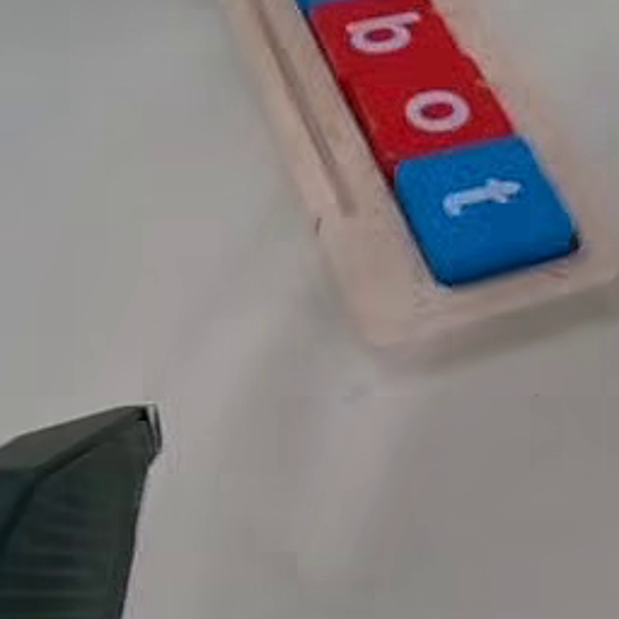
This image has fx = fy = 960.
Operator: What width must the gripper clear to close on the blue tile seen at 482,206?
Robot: roughly 3.0 cm
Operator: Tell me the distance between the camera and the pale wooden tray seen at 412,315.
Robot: The depth is 18.5 cm.
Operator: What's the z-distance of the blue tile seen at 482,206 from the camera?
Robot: Approximately 19.4 cm.
